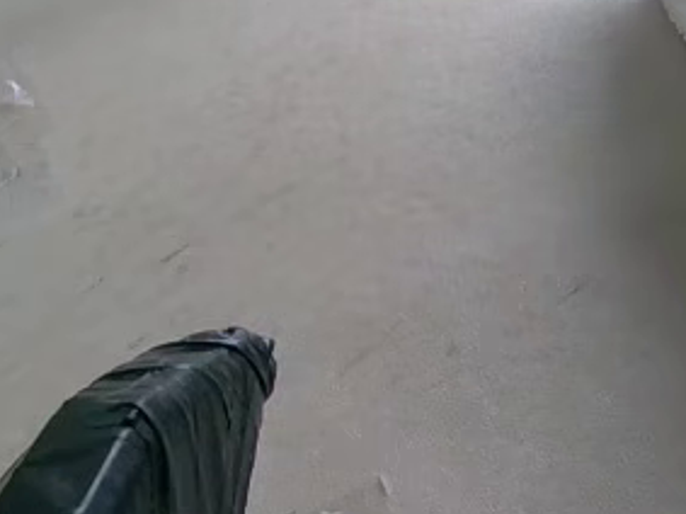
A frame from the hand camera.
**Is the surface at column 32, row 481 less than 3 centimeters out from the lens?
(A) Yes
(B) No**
B

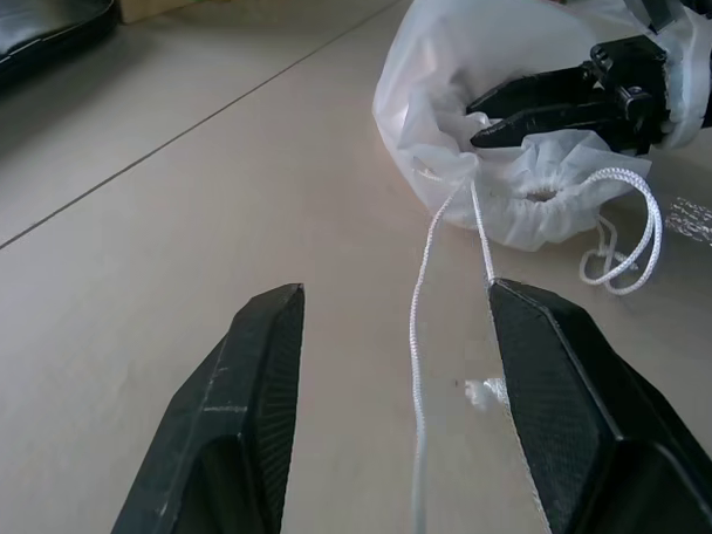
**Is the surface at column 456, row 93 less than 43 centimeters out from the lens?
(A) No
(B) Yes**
B

